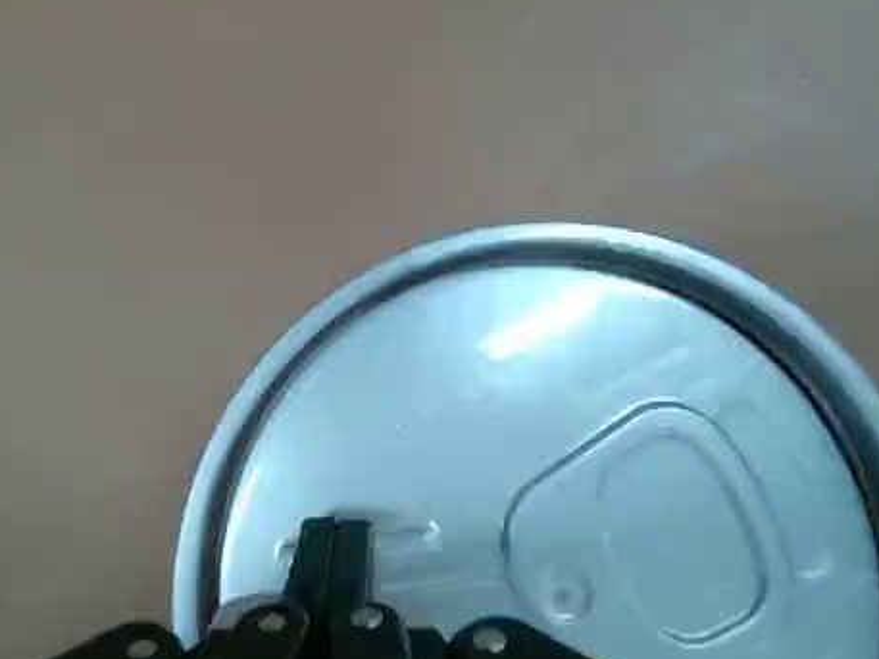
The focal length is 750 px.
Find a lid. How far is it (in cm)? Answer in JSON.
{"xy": [570, 450], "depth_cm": 16.0}
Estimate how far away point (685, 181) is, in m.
0.37
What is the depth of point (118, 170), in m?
0.39
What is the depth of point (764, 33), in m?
0.38
